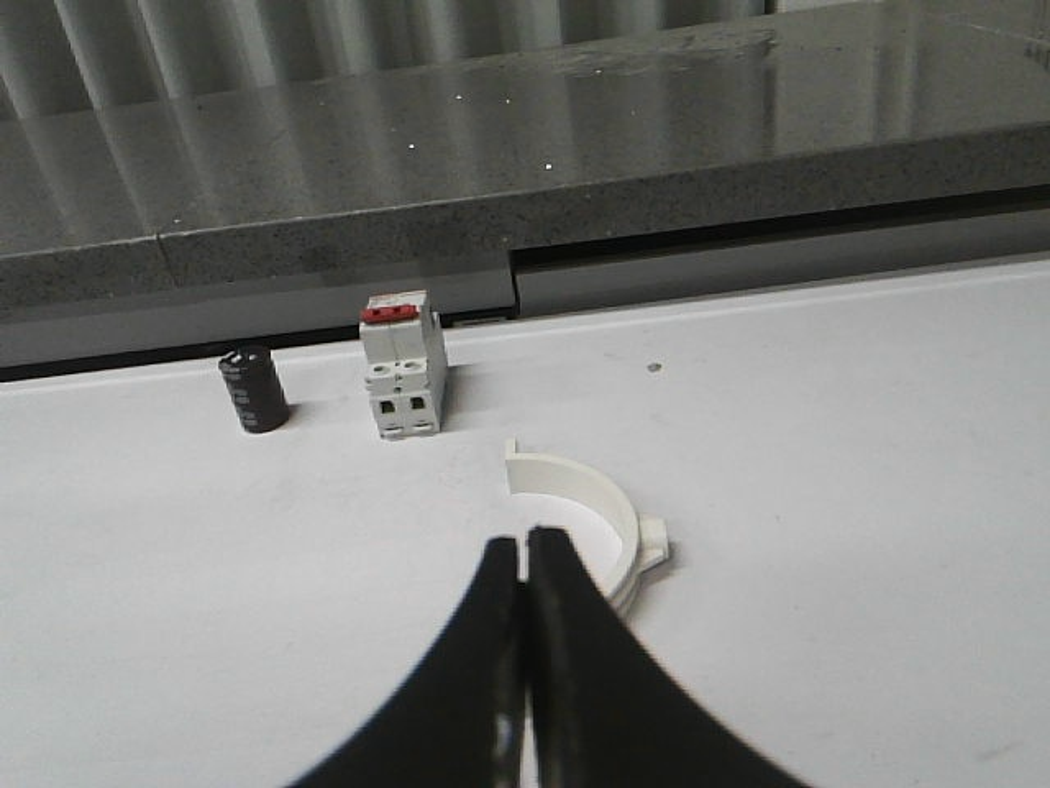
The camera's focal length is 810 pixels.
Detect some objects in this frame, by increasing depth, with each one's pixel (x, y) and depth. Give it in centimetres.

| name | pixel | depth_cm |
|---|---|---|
| white curved plastic part | [645, 542] | 34.5 |
| black cylinder | [250, 373] | 47.8 |

